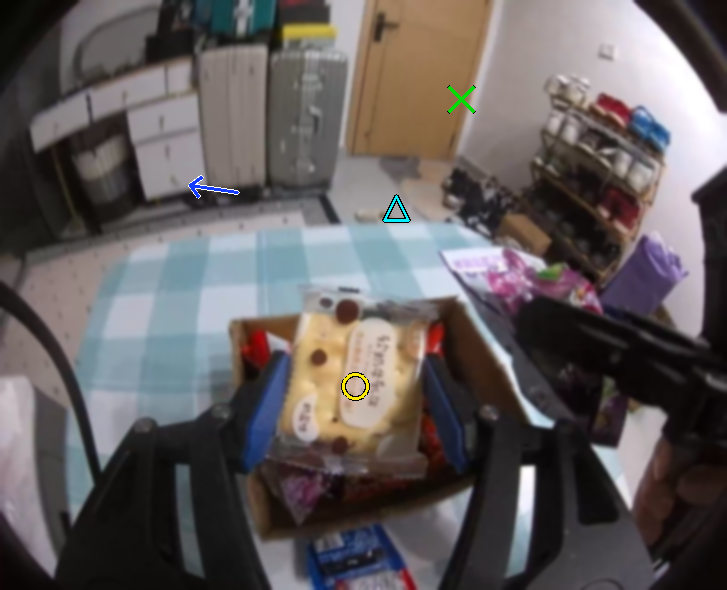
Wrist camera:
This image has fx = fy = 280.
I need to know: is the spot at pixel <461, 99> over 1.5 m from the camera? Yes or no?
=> Yes.
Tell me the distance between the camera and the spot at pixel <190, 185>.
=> The spot at pixel <190, 185> sits about 1.32 m away.
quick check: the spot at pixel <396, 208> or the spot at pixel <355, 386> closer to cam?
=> The nearer one is the spot at pixel <355, 386>.
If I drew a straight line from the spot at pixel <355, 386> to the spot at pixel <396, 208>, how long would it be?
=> Approximately 1.74 m.
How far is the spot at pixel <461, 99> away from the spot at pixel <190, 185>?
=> About 2.33 m, straight-line.
